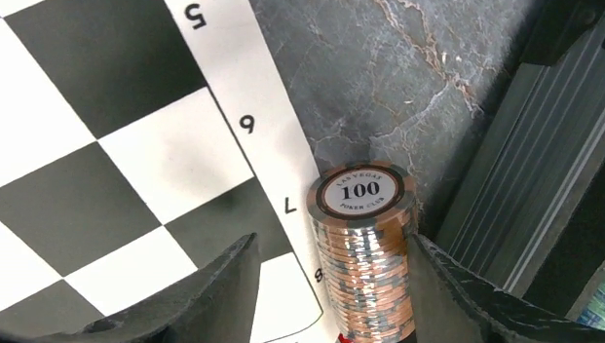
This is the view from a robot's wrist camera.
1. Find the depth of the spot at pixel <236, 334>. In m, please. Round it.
I'd estimate 0.11 m.
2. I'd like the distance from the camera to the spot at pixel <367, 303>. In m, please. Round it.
Estimated at 0.15 m.
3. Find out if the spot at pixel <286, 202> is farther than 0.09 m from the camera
yes
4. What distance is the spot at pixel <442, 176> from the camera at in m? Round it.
Estimated at 0.19 m.
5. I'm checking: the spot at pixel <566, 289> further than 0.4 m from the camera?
no
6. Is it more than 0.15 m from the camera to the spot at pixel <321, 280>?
yes
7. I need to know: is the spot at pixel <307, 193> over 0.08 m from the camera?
yes
